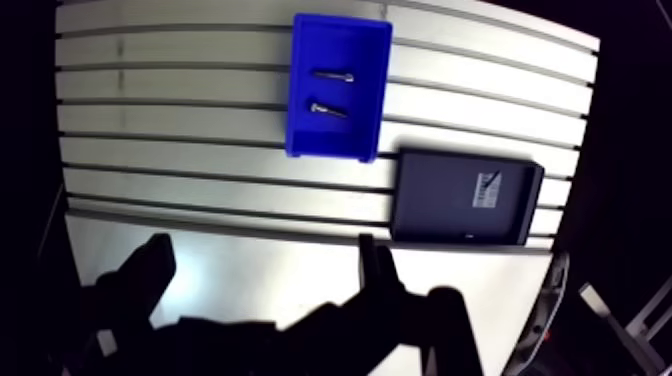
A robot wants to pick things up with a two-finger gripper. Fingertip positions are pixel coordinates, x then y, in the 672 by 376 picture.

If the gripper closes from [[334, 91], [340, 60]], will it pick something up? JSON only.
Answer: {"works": true}

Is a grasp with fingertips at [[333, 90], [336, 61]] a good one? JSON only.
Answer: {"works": true}

